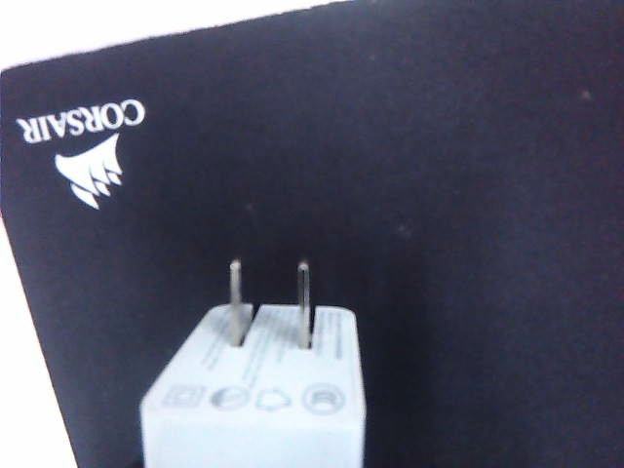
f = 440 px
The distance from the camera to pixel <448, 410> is 4.3 in.
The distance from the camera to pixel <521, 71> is 3.6 in.
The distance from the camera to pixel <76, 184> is 4.1 in.
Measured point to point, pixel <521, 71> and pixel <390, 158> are 1.2 in apart.
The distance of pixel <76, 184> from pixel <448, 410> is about 4.1 in.
